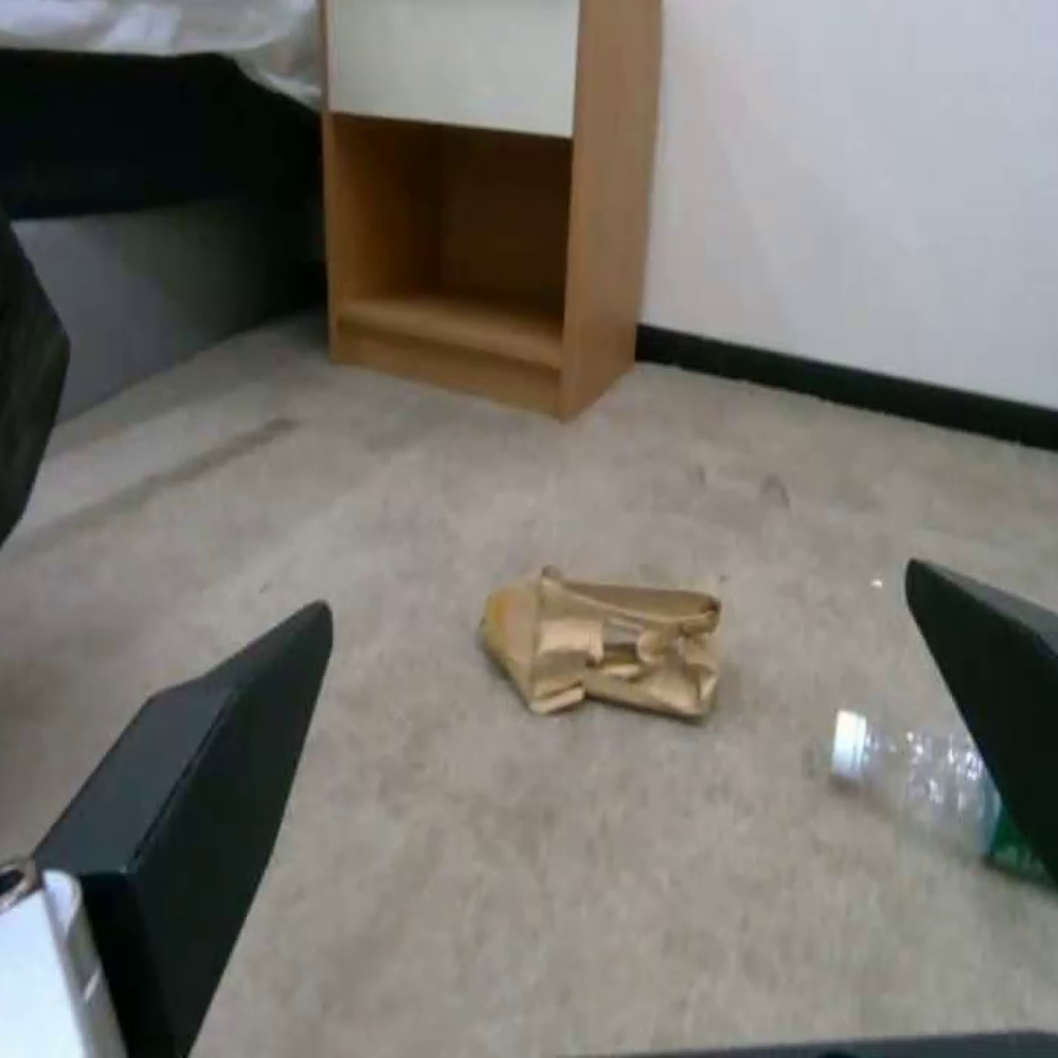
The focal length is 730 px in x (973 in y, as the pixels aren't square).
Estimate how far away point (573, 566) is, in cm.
69.5
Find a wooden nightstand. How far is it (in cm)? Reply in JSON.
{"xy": [488, 122], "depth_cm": 92.8}
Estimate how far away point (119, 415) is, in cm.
89.1
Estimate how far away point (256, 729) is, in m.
0.102
